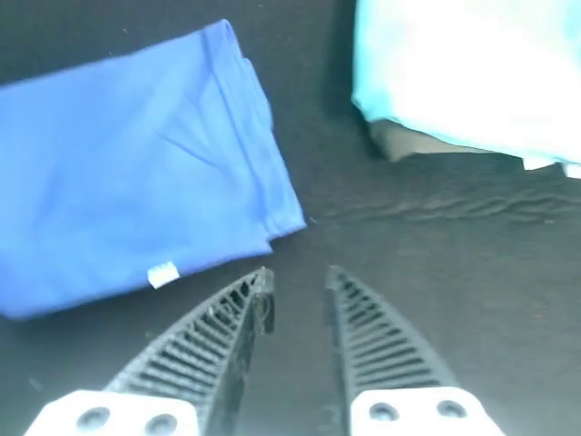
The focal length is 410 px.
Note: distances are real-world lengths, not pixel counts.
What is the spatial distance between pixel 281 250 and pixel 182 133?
95mm

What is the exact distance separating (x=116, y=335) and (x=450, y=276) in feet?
0.669

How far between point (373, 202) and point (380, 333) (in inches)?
6.68

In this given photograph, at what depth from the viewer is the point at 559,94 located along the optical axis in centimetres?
23.4

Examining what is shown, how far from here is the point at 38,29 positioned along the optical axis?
0.942 ft

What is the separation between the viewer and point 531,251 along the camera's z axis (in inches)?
10.03

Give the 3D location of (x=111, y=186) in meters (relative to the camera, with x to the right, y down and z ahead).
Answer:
(-0.113, -0.019, 0.246)

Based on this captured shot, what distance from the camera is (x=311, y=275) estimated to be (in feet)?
0.823

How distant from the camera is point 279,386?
0.238m

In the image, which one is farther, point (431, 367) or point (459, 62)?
point (459, 62)

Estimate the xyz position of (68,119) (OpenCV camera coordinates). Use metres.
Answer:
(-0.146, -0.062, 0.259)

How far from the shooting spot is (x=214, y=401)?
0.267 feet

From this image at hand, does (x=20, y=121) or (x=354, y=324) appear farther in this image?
(x=20, y=121)

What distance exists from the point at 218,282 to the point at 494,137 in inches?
7.07

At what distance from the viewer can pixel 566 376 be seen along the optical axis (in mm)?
239

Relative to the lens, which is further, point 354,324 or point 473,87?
point 473,87

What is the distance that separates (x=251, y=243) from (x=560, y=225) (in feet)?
0.634

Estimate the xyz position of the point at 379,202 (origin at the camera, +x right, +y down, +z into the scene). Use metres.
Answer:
(0.051, -0.010, 0.261)

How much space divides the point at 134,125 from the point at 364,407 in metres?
0.234

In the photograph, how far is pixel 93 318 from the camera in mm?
246

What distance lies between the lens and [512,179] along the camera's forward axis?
265 millimetres
